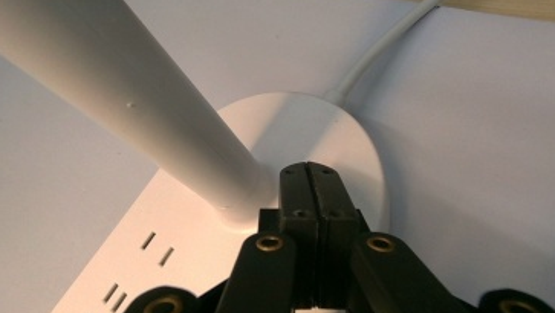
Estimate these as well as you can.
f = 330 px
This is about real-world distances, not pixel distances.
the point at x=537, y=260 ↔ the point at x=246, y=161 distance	0.104 m.
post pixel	x=138, y=89
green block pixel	Green block not found.
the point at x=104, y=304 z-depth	0.127 m.
